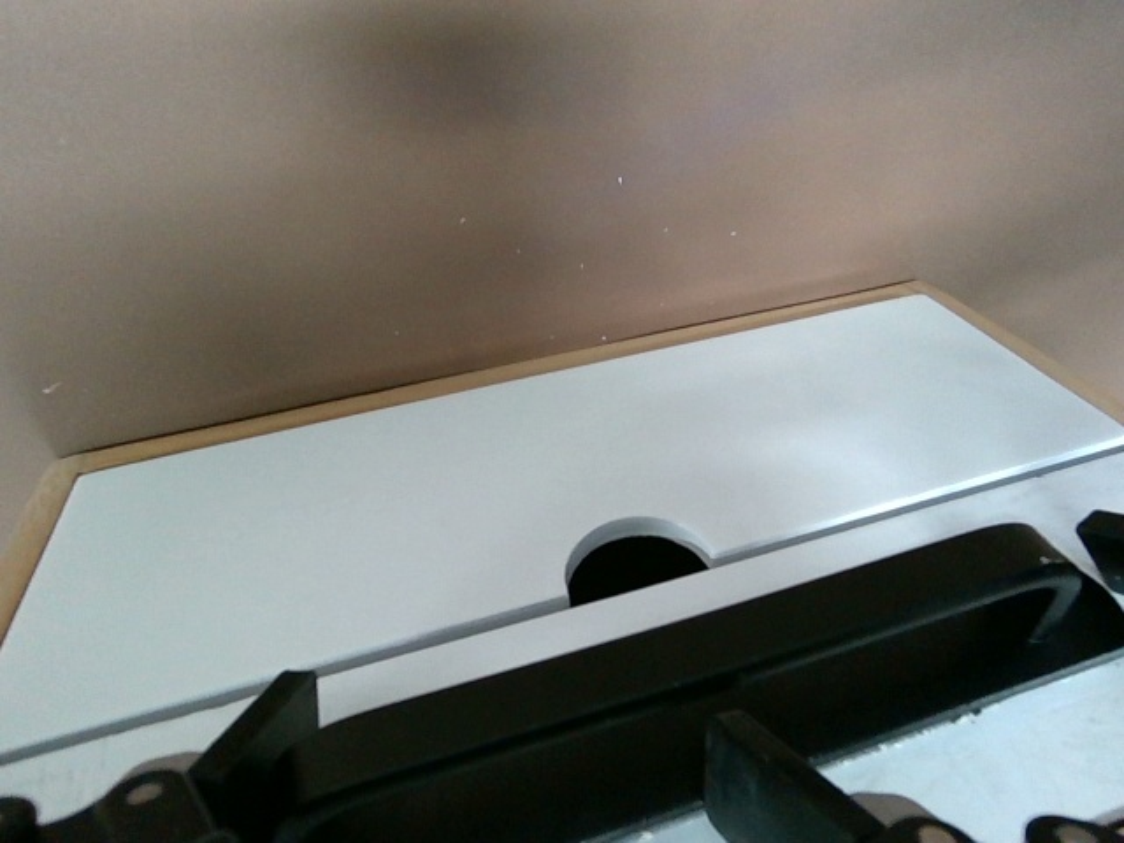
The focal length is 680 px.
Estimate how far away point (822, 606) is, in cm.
14.7
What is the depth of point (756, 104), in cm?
22.7
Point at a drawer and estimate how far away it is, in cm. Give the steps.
Position in the image: (527, 492)
Endpoints: (13, 626), (1008, 355)
Span in the image = √((1008 − 13)² + (626 − 355)²) = 1031 px
Actual span ≈ 33.6 cm
Distance = focal length × actual span ÷ span in the image = 680 × 33.6 ÷ 1031 = 22.2 cm
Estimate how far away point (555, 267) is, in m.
0.244
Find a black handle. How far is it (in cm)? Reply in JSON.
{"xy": [703, 677], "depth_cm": 13.8}
